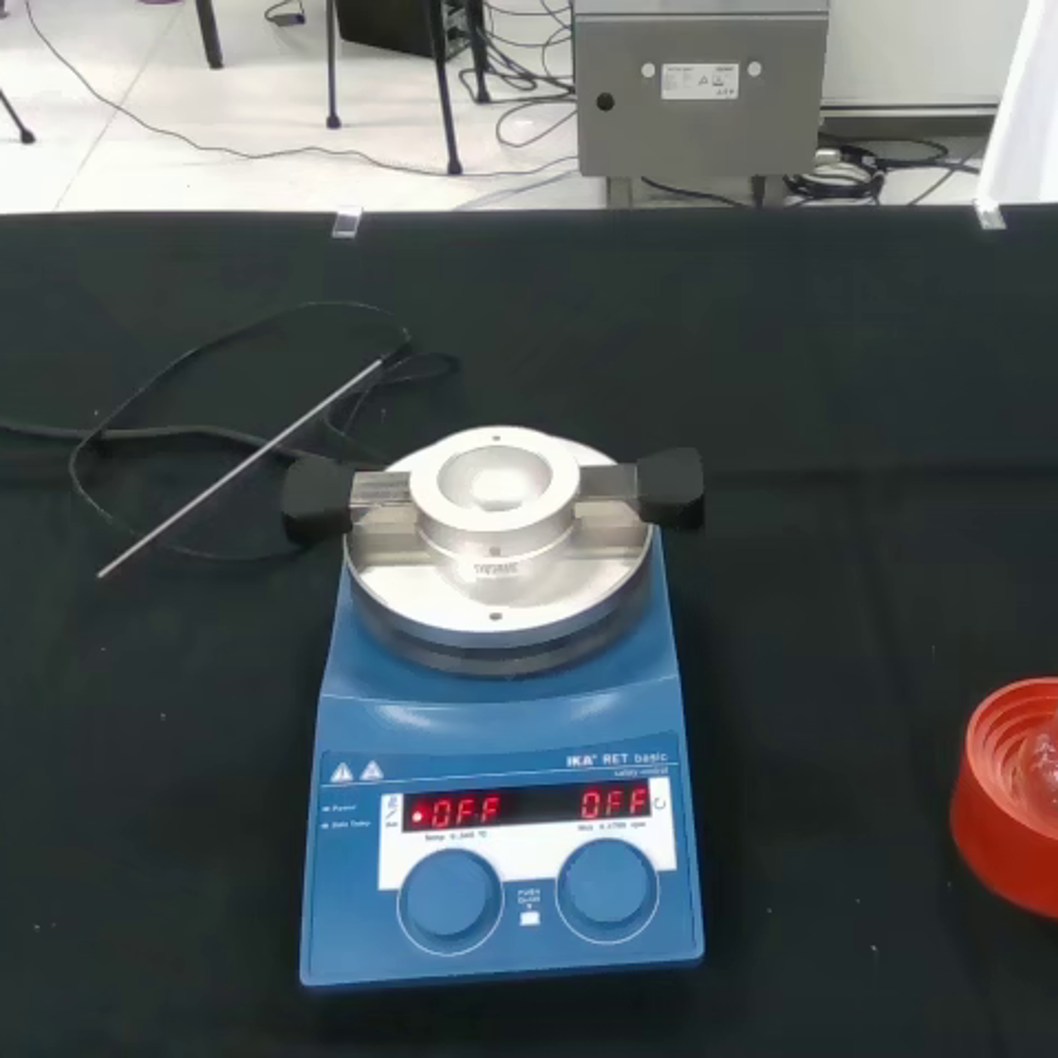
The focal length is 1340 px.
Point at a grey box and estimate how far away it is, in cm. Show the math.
Location: (664, 122)
Edges: (578, 89), (821, 89)
Span in pixels = 821 − 578 = 243 px
Physical span ≈ 42.3 cm
Depth = focal length × physical span / span in pixels = 1340 × 42.3 / 243 = 233.3 cm
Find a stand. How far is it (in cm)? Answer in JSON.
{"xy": [27, 137], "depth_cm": 281.0}
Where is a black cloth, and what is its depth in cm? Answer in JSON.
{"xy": [1041, 441], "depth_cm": 83.2}
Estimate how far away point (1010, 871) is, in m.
0.573
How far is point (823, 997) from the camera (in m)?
0.546
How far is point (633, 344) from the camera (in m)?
0.912
